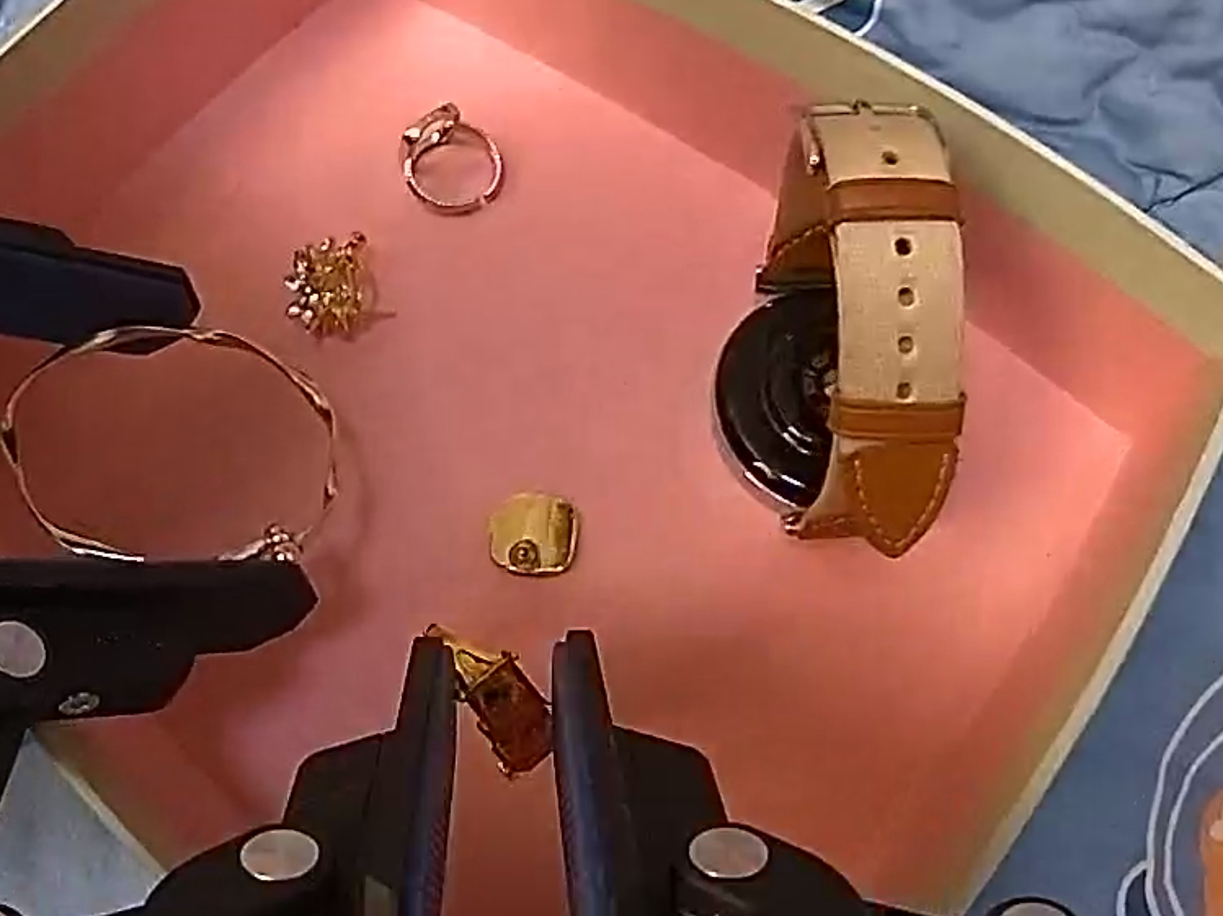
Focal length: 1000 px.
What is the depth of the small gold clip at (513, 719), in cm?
15.5
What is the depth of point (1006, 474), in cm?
15.7
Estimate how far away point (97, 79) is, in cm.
18.0
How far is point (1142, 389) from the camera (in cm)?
14.4
